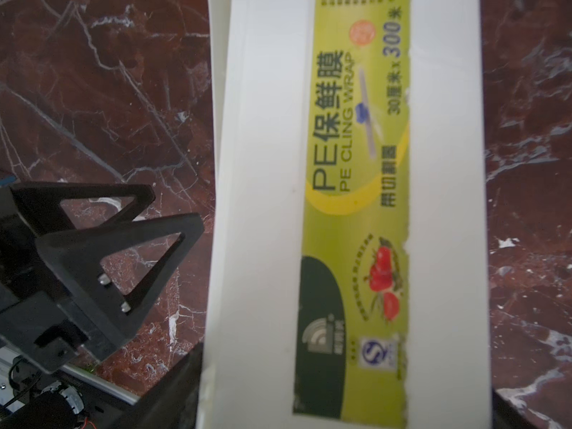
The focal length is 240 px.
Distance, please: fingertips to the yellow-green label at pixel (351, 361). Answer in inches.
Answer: 1.3 inches
